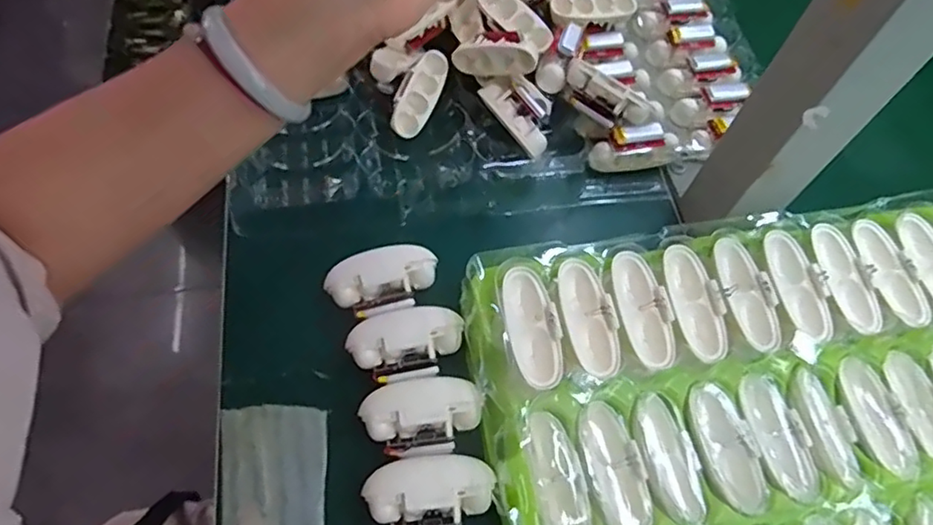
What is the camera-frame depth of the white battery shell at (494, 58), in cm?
39.9
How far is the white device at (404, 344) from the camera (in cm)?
33.4
